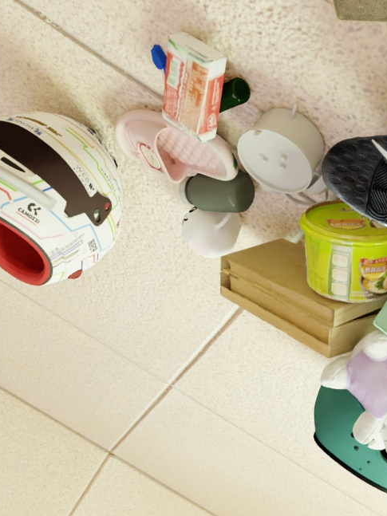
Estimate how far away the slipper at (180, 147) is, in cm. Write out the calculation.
Edge pixels: (115, 126), (237, 174)
Actual size across the line of sight ≈ 18.6 cm
Size in the image = √((237 − 115)² + (174 − 126)²) = 131 px
Focal length ≈ 730 px
Distance = focal length × actual size ÷ size in the image = 730 × 18.6 ÷ 131 = 103.6 cm
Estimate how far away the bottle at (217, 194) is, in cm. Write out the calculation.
Edge pixels: (180, 191), (254, 191)
Actual size across the line of sight ≈ 11.0 cm
Size in the image = 254 − 180 = 74 px
Distance = focal length × actual size ÷ size in the image = 730 × 11.0 ÷ 74 = 108.5 cm
